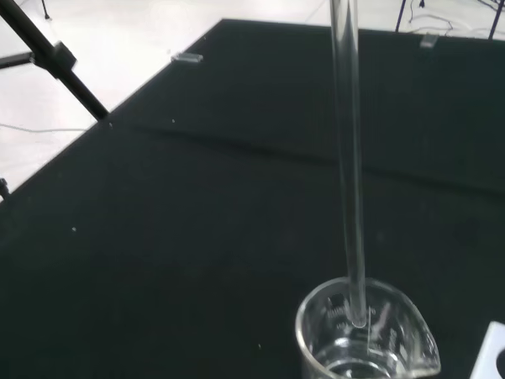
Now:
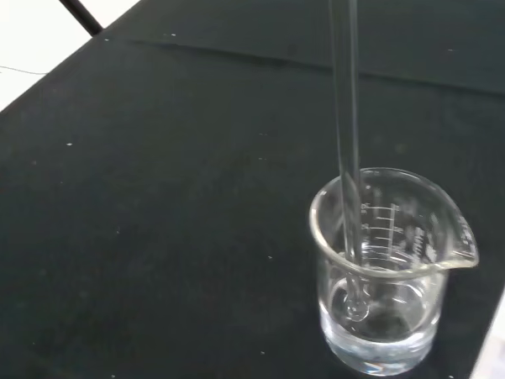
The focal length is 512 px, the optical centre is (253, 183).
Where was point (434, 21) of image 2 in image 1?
[411, 114]
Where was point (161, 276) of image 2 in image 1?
[158, 365]
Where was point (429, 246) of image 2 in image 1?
[402, 346]
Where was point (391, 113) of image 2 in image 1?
[371, 204]
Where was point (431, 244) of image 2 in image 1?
[403, 345]
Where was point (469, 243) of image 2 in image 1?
[432, 351]
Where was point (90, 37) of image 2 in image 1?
[95, 121]
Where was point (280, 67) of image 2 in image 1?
[270, 156]
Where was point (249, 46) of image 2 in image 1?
[242, 134]
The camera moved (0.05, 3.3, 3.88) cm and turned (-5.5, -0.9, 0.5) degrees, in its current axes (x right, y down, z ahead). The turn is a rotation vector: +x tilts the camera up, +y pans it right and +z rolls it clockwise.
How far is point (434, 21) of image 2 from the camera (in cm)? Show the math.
Match in image 1: (411, 114)
Lens distortion: small
With the camera's turn undone = (411, 114) rotated by (5.5, 0.9, -0.5) degrees = (422, 61)
Disparity in y = 61 - 21 = 40 px
Pixels from centre = 61 - 183 = -122 px
Depth = (focal length · move down - pixels from centre · move ahead) / disparity = (512 · 3.3 - (-122) · 3.88) / 40 = (1689.6 - (-473.36)) / 40 = 2162.96 / 40 = 54.1 cm
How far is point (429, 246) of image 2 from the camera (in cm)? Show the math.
Match in image 1: (402, 346)
Lens distortion: small
With the camera's turn undone = (402, 346) rotated by (5.5, 0.9, -0.5) degrees = (408, 293)
Disparity in y = 293 - 246 = 47 px
Pixels from centre = 293 - 183 = 110 px
Depth = (focal length · move down - pixels from centre · move ahead) / disparity = (512 · 3.3 - 110 · 3.88) / 47 = (1689.6 - 426.8) / 47 = 1262.8 / 47 = 26.9 cm
